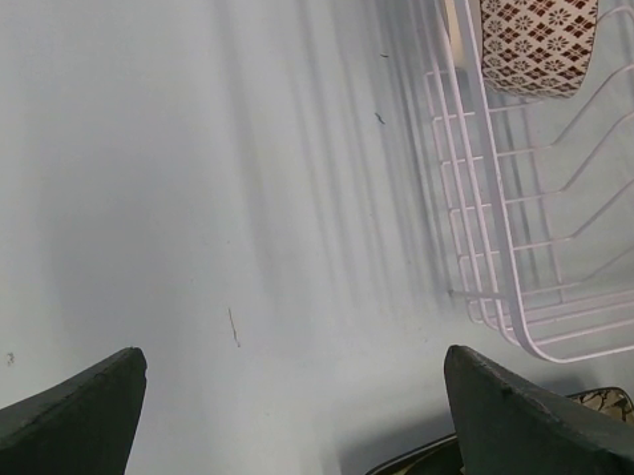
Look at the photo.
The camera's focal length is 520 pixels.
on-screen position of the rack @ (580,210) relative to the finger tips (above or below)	above
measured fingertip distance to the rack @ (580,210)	305 mm
